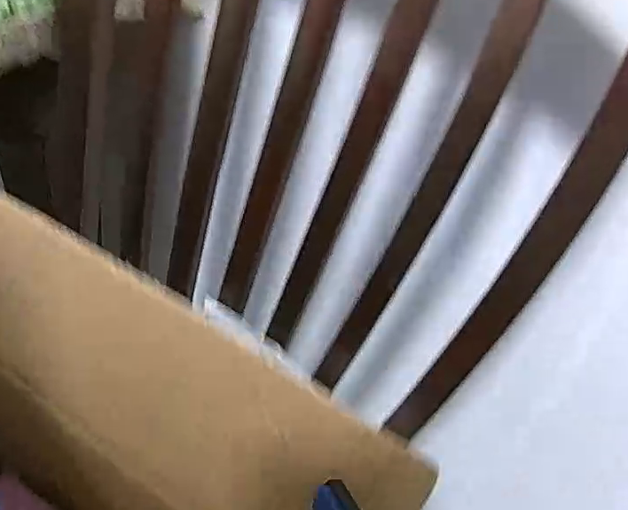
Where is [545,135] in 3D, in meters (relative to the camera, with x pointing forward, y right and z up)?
(0.393, 0.184, 0.096)

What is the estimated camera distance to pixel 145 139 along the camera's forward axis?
380 millimetres

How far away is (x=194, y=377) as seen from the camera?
0.201 m

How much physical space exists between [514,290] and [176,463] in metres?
0.217

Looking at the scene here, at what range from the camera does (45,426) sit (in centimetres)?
22.9

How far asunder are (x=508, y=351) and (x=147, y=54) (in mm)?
410

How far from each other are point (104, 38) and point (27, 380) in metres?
0.256

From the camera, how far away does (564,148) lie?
391mm

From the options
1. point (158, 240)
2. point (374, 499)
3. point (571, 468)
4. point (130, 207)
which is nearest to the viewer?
point (374, 499)

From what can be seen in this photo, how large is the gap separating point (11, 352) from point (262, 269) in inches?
8.35

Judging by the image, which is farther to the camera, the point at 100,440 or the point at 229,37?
the point at 229,37

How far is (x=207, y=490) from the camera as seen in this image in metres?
0.208

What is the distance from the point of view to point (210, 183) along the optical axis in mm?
381

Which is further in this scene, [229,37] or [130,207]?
[130,207]

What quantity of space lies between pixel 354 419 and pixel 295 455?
0.027 metres

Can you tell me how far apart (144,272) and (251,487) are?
29.2 cm

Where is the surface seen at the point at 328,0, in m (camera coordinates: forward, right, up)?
(0.298, 0.017, 0.149)

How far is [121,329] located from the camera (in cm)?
20.7

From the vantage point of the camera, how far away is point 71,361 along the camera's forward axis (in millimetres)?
217

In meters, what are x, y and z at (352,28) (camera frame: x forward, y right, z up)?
(0.389, 0.038, 0.169)

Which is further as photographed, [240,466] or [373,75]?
[373,75]

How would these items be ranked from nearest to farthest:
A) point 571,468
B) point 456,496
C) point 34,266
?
point 34,266
point 571,468
point 456,496

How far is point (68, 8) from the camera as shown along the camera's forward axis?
332 mm
